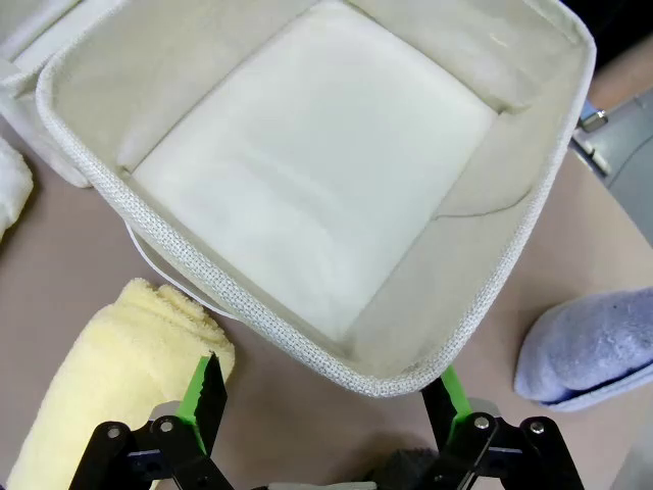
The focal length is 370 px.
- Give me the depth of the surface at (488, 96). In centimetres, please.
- ~29.1 centimetres.
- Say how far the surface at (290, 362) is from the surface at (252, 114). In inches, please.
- ~7.3 inches.
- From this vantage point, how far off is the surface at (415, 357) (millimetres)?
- ~132 millimetres.
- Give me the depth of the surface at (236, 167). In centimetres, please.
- ~26.0 centimetres.
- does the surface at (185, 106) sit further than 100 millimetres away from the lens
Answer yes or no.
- Yes.
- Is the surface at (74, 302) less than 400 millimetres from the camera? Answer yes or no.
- Yes.
